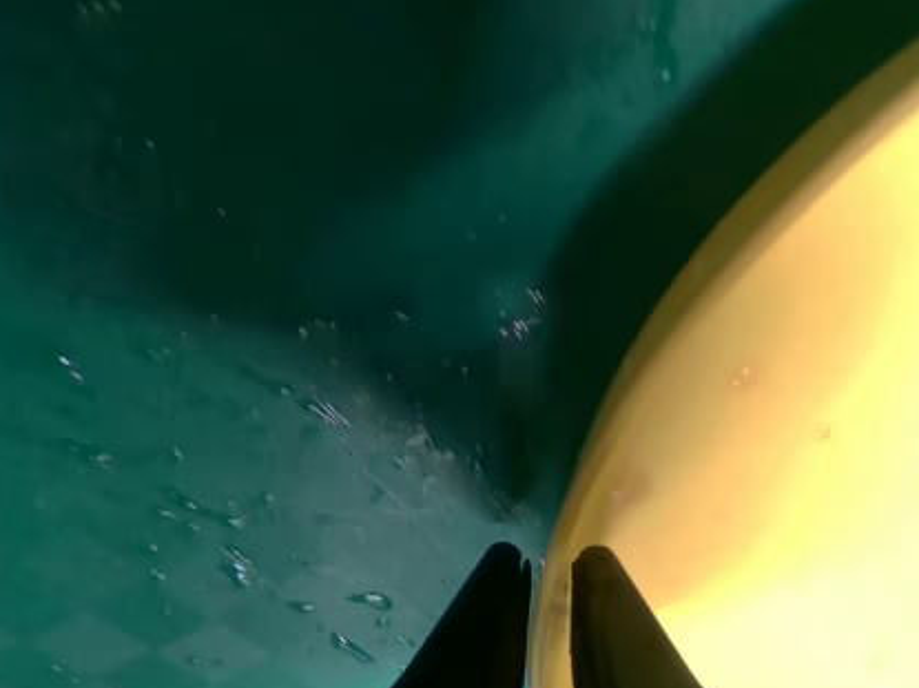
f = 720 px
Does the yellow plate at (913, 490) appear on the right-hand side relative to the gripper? yes
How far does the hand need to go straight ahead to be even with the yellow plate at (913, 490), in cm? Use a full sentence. Projected onto the approach axis, the distance from the fingertips to the yellow plate at (913, 490) comes to 1.8 cm.
